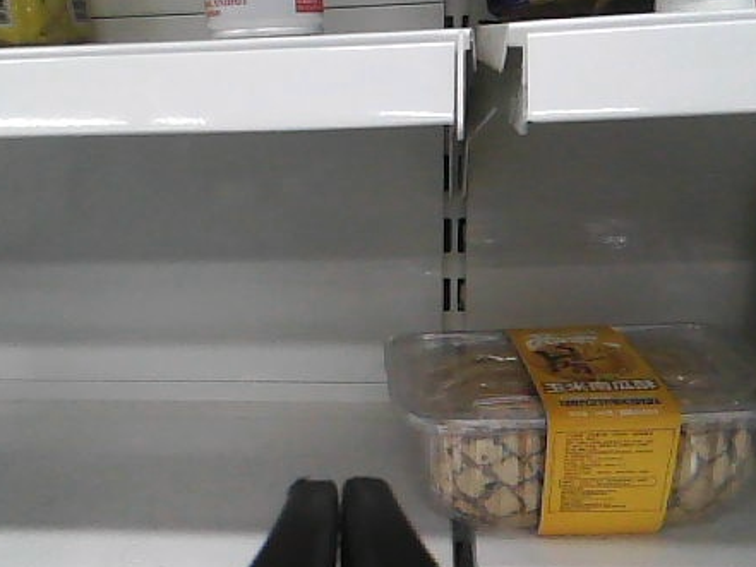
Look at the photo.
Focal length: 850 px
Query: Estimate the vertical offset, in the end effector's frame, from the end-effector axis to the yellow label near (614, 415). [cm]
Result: Down 14.5 centimetres
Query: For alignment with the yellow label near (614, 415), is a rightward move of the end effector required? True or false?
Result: True
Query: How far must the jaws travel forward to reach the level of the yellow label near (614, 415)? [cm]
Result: About 32.1 centimetres
